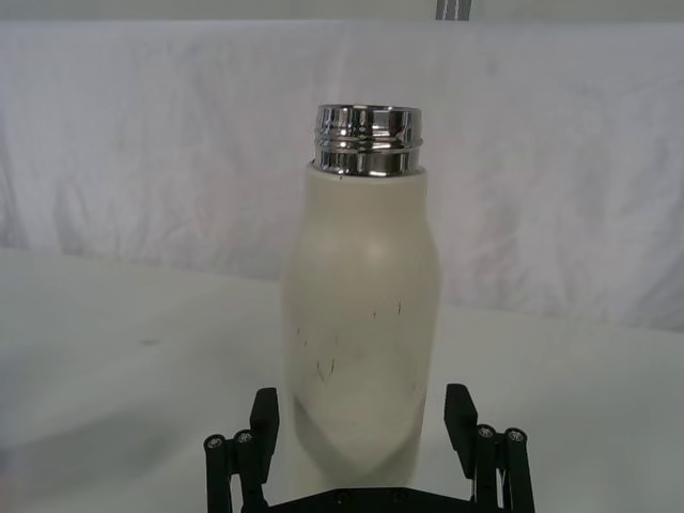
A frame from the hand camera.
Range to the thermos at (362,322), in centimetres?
15.0

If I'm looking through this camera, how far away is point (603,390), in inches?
14.0

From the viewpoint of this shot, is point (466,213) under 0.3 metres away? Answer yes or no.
No.

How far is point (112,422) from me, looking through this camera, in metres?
0.307

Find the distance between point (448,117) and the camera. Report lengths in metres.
0.482

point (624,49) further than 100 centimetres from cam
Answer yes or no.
No.

